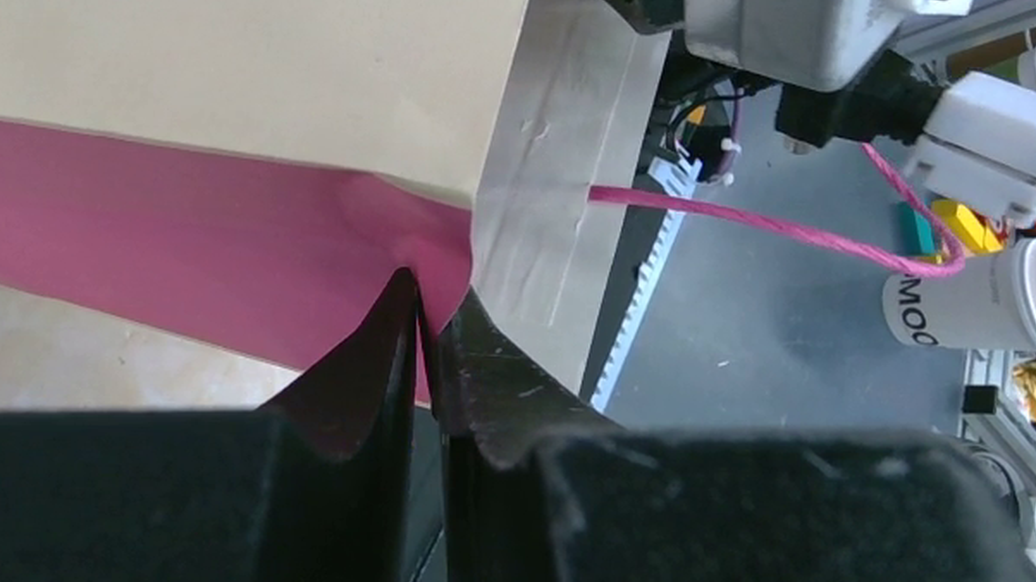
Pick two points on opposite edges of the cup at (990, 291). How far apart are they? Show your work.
True span ≈ 7.3 cm
Endpoints: (990, 255), (990, 348)
Span in the image = 348 − 255 = 93 px
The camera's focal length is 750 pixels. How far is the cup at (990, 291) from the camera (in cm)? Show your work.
Distance from the camera = focal length × true span / span in the image = 750 × 7.3 / 93 = 58.9 cm
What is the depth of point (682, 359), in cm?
49.4
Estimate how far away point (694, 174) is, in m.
0.55
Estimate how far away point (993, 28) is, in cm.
69.3
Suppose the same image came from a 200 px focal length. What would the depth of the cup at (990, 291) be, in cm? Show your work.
Distance from the camera = focal length × true span / span in the image = 200 × 7.3 / 93 = 15.7 cm
